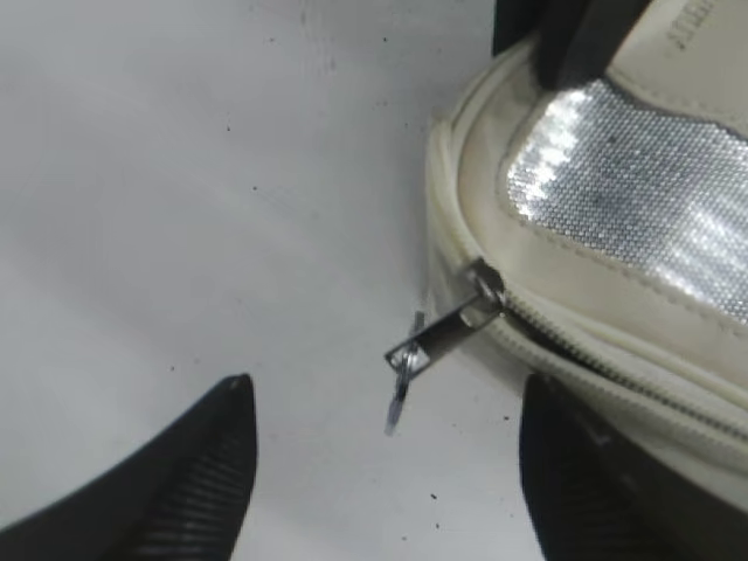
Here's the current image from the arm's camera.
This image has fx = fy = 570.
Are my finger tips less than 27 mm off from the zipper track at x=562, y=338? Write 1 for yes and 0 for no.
0

